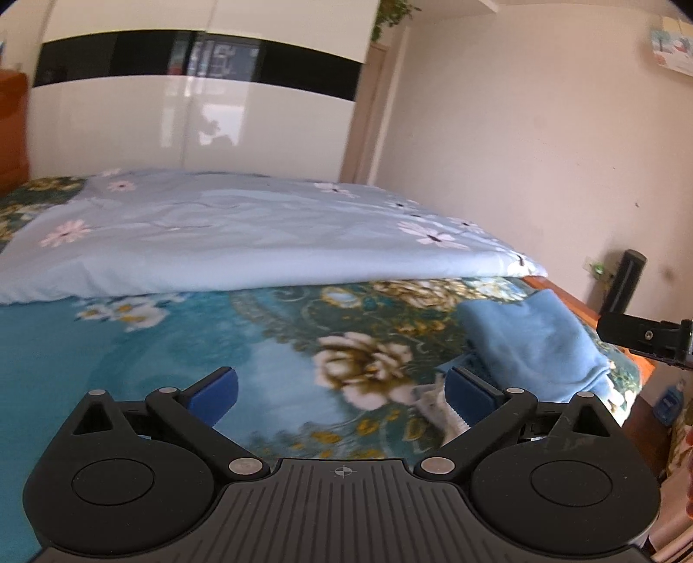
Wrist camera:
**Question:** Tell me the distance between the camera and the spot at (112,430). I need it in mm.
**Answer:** 62 millimetres

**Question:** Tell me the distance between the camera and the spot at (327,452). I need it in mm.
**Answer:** 302 millimetres

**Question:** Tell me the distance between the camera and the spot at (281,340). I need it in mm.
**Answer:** 457 millimetres

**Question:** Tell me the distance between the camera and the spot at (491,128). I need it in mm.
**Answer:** 2130 millimetres

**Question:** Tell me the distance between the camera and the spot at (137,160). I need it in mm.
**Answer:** 1441 millimetres

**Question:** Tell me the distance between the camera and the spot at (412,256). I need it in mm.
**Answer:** 739 millimetres

